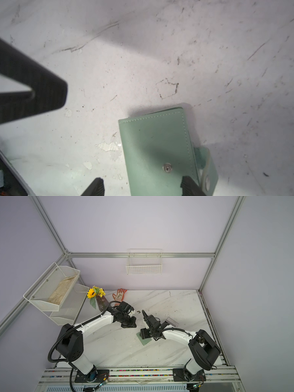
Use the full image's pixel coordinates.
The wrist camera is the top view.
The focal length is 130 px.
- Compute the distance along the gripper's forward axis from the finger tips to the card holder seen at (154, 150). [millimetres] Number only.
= 34
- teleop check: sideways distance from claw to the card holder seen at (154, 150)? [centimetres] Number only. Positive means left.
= -1.2
